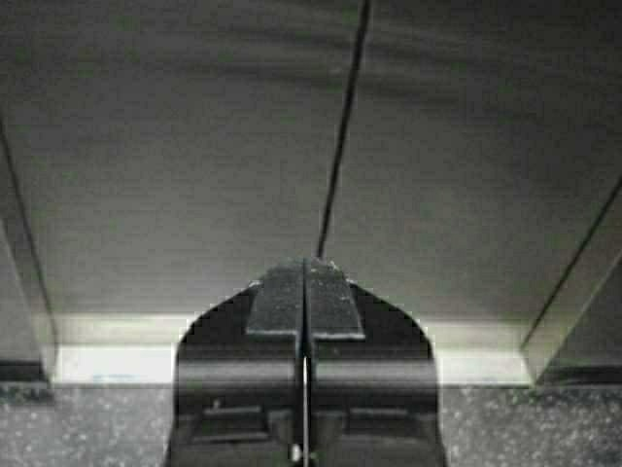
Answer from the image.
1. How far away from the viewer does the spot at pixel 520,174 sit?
84.8cm.
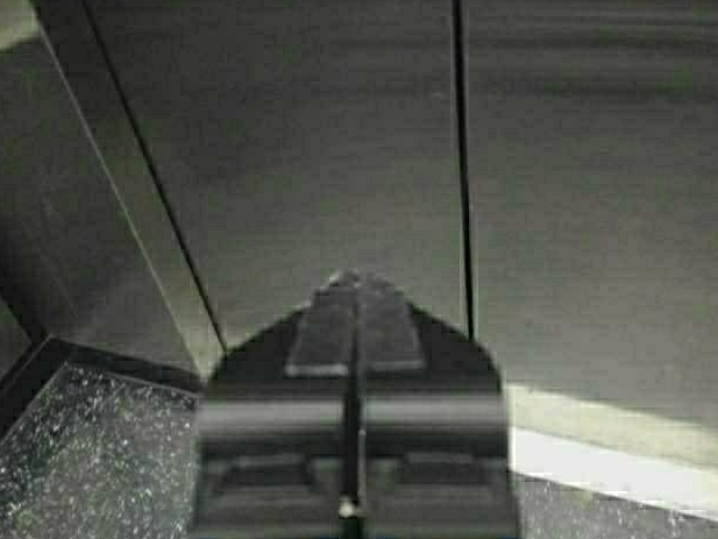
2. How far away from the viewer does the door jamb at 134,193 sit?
92.4cm.
